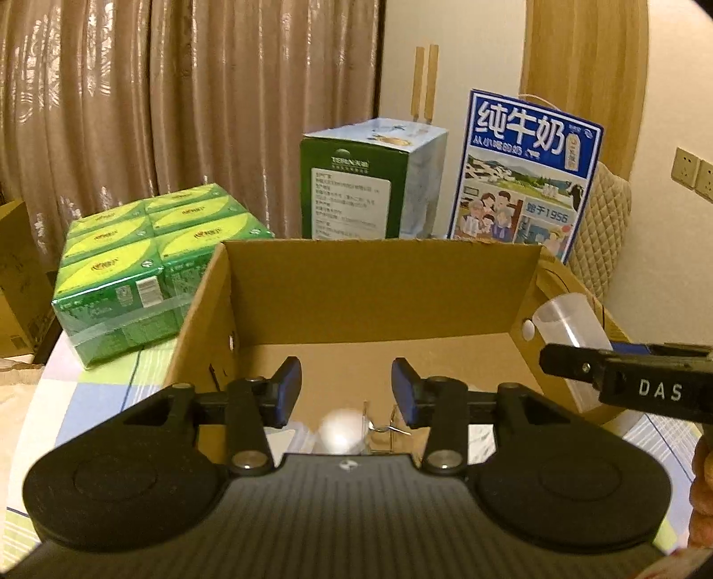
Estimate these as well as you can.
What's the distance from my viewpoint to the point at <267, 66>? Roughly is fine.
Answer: 101 cm
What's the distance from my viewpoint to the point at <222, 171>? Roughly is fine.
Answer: 119 cm
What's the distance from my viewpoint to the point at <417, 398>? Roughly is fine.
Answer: 10 cm
